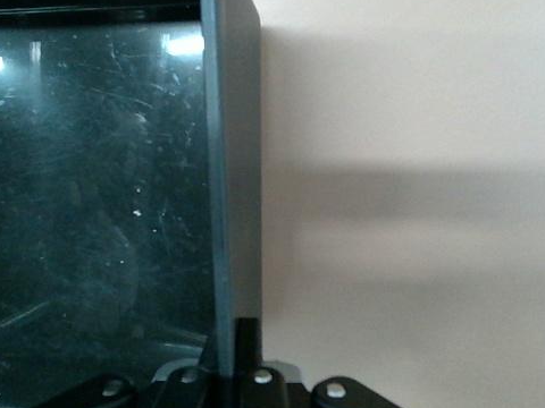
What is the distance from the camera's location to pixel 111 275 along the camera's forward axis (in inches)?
9.68

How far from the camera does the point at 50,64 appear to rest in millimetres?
223

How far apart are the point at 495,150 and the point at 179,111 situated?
169mm

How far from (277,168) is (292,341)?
10.6cm

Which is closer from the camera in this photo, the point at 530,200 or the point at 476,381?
the point at 530,200

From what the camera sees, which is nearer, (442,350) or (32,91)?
(32,91)

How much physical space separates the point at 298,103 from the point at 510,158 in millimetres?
119

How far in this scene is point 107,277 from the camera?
0.246 metres

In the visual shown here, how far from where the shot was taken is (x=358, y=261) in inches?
10.02

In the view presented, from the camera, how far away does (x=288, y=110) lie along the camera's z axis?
0.238m

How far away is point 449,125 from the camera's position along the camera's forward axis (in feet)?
0.772

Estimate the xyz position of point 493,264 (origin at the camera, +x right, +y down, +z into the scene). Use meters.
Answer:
(0.125, 0.034, 0.250)

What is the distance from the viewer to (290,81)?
0.235m

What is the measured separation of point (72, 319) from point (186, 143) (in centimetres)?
12.5

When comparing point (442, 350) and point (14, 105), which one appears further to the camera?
point (442, 350)

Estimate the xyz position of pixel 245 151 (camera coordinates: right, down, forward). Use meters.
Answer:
(-0.009, -0.018, 0.148)

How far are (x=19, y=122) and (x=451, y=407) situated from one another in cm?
29.9

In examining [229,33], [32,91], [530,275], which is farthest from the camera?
[530,275]

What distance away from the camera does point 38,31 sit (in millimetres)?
219

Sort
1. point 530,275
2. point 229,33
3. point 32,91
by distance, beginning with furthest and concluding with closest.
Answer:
point 530,275 → point 32,91 → point 229,33

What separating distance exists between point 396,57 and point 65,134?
181 millimetres

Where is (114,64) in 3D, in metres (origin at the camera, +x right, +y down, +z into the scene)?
(-0.080, -0.071, 0.219)

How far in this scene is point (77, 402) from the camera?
0.107m
